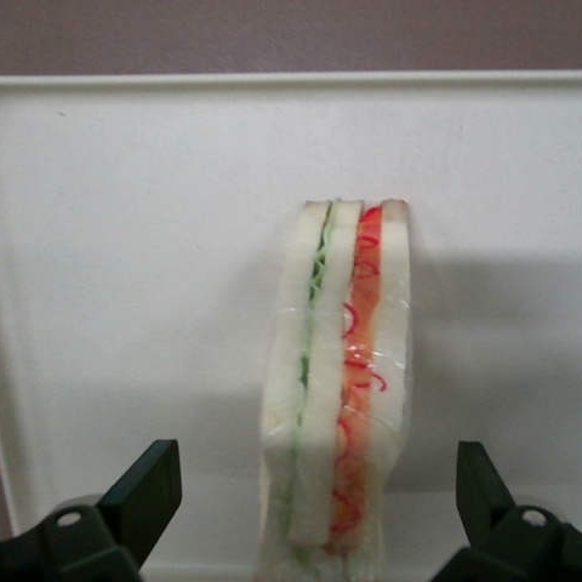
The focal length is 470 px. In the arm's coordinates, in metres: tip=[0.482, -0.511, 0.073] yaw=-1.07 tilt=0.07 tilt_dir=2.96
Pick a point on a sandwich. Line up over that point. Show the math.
Sandwich: pixel (340, 387)
Where the gripper would land: (322, 447)
Error right in the image ≈ 0.006 m
Error up in the image ≈ 0.024 m
Image right, in the arm's axes = (cos(yaw), sin(yaw)) = (cos(-1.07), sin(-1.07)) = (0.480, -0.877)
Image up, in the arm's axes = (-sin(yaw), cos(yaw)) = (0.877, 0.480)
Move = error right * image right + error up * image up = 0.006 * (0.480, -0.877) + 0.024 * (0.877, 0.480) = (0.024, 0.006) m
New position = tip + move = (0.482, -0.511) + (0.024, 0.006) = (0.506, -0.505) m
Length of the move = sqrt(0.024^2 + 0.006^2) = 0.025 m
Lined up already (within 0.02 m)? 0.025 >= 0.02, so no
